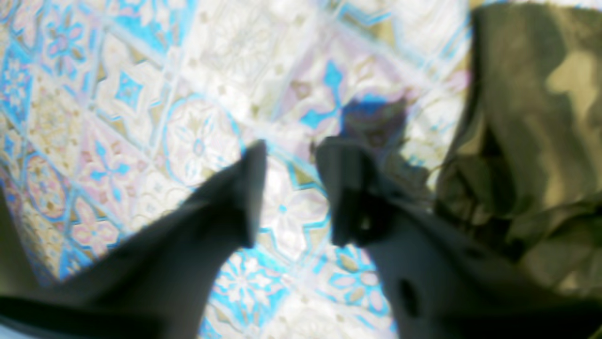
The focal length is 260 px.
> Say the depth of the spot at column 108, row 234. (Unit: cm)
Maybe 28.5cm.
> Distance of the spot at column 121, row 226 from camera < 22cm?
no
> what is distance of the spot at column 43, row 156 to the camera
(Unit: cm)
I'd estimate 29.3cm.
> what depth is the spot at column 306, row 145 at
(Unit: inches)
The depth is 7.4in.
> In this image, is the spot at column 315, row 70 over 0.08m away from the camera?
yes
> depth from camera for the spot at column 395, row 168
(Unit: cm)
Roughly 17.3cm from the viewpoint.
